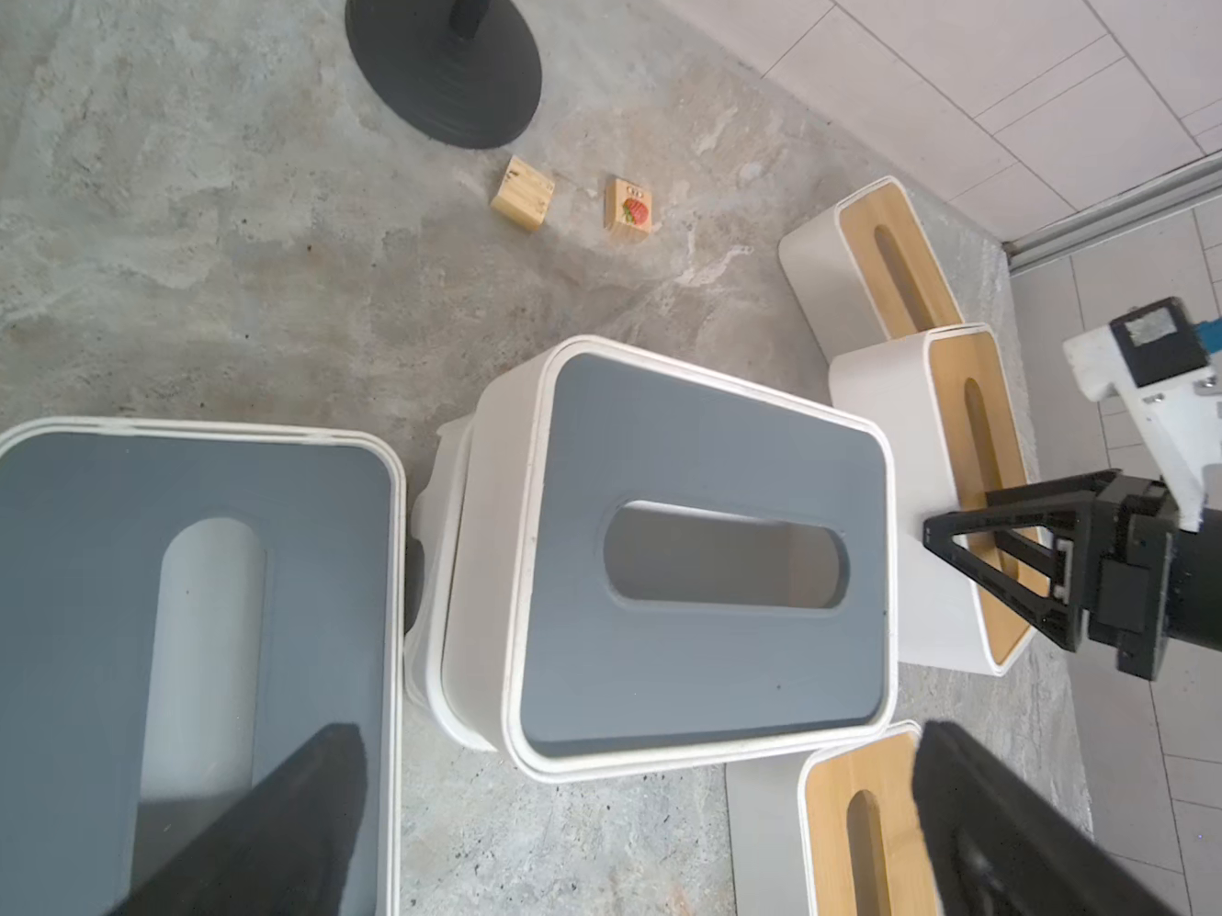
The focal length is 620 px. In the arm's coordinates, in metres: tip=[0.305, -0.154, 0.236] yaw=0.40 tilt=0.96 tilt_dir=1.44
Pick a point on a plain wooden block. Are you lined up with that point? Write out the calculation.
Plain wooden block: at (526, 190)
Going straight down, the gripper lands at: (374, 666)
Gap right in the picture ~ 0.062 m
Gap up in the picture ~ 0.236 m
Picture right, in the arm's axes = (cos(yaw), sin(yaw)) = (cos(0.40), sin(0.40)) = (0.921, 0.389)
Picture up, in the arm's axes = (-sin(yaw), cos(yaw)) = (-0.389, 0.921)
Move = gap right * picture right + gap up * picture up = 0.062 * (0.921, 0.389) + 0.236 * (-0.389, 0.921) = (-0.035, 0.241) m
Target = tip + move = (0.305, -0.154) + (-0.035, 0.241) = (0.270, 0.087) m
Distance to move = sqrt((-0.035)**2 + 0.241**2) = 0.244 m
Lined up (within 0.02 m)? 0.244 >= 0.02, so no
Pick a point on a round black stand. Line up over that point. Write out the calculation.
Round black stand: at (465, 86)
Going straight down, the gripper lands at: (374, 666)
Gap right in the picture ~ 0.020 m
Gap up in the picture ~ 0.285 m
Picture right, in the arm's axes = (cos(yaw), sin(yaw)) = (cos(0.40), sin(0.40)) = (0.921, 0.389)
Picture up, in the arm's axes = (-sin(yaw), cos(yaw)) = (-0.389, 0.921)
Move = gap right * picture right + gap up * picture up = 0.020 * (0.921, 0.389) + 0.285 * (-0.389, 0.921) = (-0.092, 0.270) m
Target = tip + move = (0.305, -0.154) + (-0.092, 0.270) = (0.213, 0.116) m
Distance to move = sqrt((-0.092)**2 + 0.270**2) = 0.285 m
Already lined up (within 0.02 m)? 0.285 >= 0.02, so no
